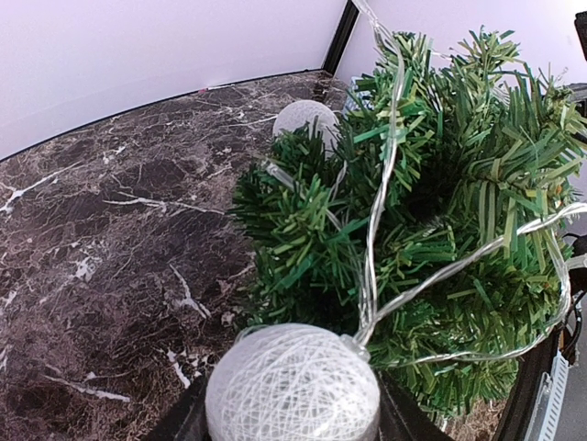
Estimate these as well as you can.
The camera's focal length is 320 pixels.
If the foliage were turned to face away from the white glittery ball ornament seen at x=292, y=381, which way would it face in the image, right or left?
right

Which way, left or right in the camera view, would the white glittery ball ornament need to slide to close the horizontal gap with the foliage?
right

If the photo is rotated 90 degrees clockwise, which ends up farther left: the white glittery ball ornament or the foliage?
the white glittery ball ornament

